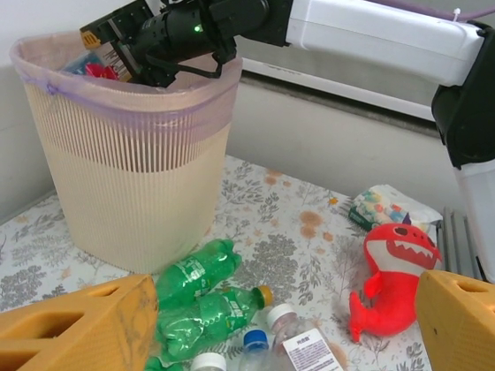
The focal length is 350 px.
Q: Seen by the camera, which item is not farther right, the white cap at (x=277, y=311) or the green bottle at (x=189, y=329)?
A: The green bottle.
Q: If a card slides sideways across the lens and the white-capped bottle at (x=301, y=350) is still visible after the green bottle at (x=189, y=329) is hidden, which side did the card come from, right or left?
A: Left.
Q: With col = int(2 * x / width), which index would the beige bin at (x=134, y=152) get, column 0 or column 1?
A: Column 0.
